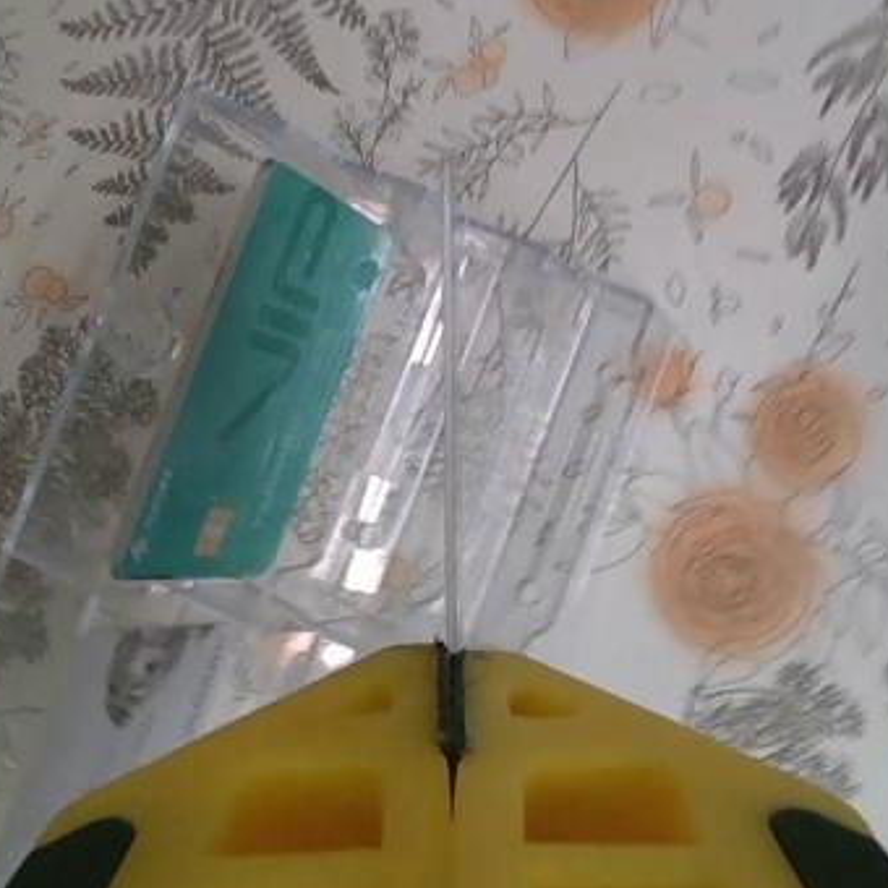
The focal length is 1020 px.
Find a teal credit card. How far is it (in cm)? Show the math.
Position in the image: (304, 278)
Edge pixels: (186, 575), (331, 197)
Span in pixels = √((331 − 186)² + (575 − 197)²) = 405 px
Actual span ≈ 8.5 cm
Depth = focal length × actual span / span in pixels = 1020 × 8.5 / 405 = 21.4 cm
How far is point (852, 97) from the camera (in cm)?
26.8
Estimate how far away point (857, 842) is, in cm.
5.9
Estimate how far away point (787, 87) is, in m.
0.273
